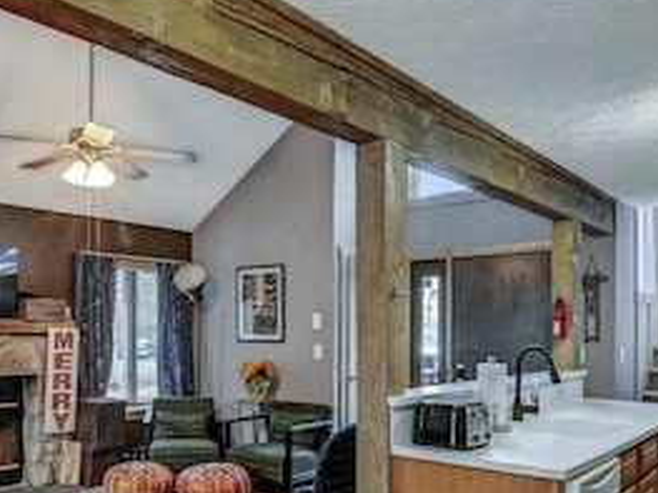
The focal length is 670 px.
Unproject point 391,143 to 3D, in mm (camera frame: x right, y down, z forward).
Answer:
(217, -379, 2737)

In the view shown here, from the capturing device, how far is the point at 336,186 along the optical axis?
6271 mm

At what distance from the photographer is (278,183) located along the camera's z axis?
6.55 meters

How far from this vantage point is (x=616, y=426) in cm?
333

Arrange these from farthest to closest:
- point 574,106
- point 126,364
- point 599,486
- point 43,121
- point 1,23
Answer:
point 126,364 > point 43,121 > point 1,23 > point 574,106 > point 599,486

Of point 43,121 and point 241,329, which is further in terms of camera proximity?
point 241,329

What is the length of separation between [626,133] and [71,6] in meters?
2.94

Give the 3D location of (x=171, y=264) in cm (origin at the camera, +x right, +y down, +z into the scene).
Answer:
(-163, 19, 671)

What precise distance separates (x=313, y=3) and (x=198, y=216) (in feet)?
16.2

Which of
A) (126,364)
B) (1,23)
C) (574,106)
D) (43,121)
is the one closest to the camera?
(574,106)

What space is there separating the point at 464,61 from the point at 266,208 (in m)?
4.11

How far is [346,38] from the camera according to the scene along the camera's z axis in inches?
94.1

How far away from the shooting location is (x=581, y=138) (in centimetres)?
374

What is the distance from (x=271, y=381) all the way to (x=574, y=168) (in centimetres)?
322

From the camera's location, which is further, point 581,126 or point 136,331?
point 136,331

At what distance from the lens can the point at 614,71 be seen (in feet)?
9.31

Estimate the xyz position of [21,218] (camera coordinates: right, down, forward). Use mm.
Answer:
(-2693, -237, 5595)

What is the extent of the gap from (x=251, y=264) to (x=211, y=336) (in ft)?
2.96

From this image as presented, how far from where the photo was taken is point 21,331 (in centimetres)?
521

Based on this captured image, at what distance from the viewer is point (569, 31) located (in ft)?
8.07

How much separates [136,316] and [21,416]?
4.91ft

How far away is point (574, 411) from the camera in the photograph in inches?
158

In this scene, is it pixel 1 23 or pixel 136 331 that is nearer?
pixel 1 23
